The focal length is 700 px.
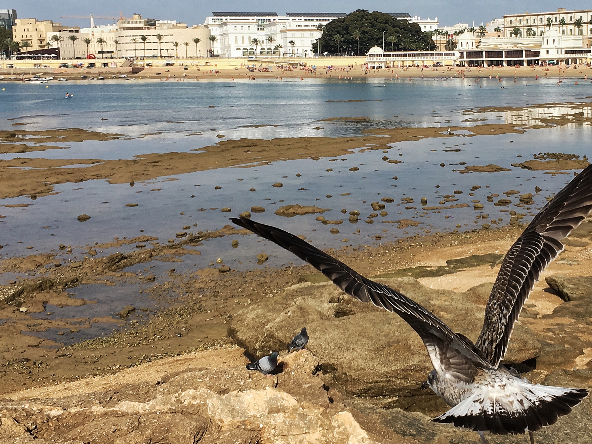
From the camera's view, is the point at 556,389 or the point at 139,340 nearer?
the point at 556,389

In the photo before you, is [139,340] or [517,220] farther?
[517,220]

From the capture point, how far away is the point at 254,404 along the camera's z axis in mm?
5890

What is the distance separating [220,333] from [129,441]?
6.17m

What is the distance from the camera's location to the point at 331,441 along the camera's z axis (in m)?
5.68

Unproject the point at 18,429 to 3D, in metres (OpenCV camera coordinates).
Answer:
(-1.97, 1.48, 5.48)

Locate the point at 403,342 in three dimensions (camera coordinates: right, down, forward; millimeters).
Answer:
(1318, 1458, 8458)

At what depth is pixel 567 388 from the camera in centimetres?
452

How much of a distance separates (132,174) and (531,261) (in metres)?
24.9

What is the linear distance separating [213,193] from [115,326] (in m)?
11.8

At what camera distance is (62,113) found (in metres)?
66.3

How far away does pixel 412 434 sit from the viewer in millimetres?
6445

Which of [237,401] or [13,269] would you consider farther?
[13,269]

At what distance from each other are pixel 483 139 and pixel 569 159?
8.42m

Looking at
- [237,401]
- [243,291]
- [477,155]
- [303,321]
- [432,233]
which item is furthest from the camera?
[477,155]

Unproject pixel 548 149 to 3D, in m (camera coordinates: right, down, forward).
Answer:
(12.06, -3.43, 31.90)

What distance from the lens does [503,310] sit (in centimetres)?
527

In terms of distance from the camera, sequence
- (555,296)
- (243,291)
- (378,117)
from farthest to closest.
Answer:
(378,117), (243,291), (555,296)

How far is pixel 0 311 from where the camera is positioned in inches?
536

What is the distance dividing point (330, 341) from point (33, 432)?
153 inches

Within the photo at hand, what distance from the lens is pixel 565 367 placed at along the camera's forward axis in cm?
860

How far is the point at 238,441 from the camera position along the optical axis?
5.64 meters

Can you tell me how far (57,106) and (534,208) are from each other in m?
65.4
